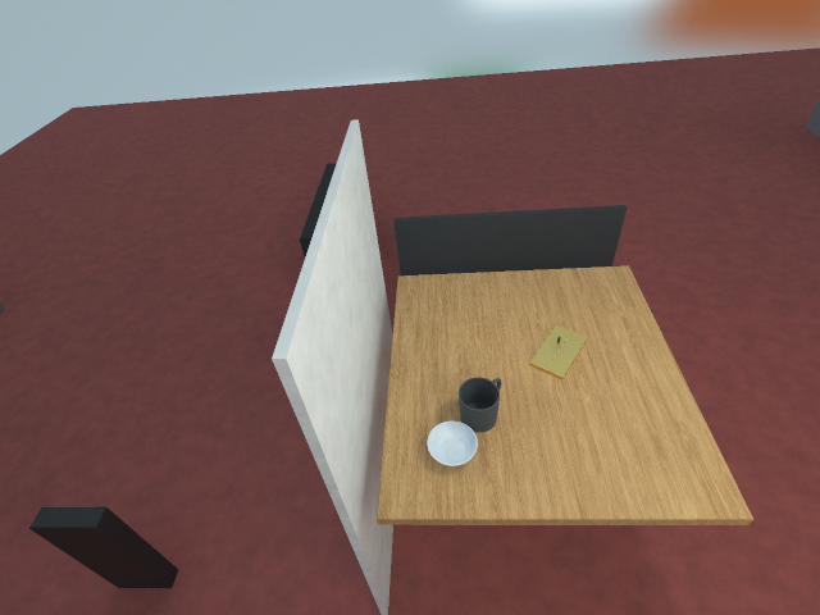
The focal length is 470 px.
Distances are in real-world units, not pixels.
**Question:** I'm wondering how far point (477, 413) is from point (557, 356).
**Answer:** 33.1 centimetres

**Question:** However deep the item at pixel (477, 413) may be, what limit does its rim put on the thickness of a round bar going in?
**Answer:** 8.8 centimetres

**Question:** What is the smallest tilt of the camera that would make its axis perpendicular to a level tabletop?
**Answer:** 48 deg

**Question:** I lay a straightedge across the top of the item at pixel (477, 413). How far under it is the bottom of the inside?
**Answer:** 8.7 centimetres

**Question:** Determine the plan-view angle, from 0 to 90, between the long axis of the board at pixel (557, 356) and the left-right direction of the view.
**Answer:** 54 deg

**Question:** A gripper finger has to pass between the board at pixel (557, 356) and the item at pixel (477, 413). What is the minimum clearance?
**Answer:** 13.3 centimetres

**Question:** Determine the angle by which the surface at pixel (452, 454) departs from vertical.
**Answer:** 88 deg

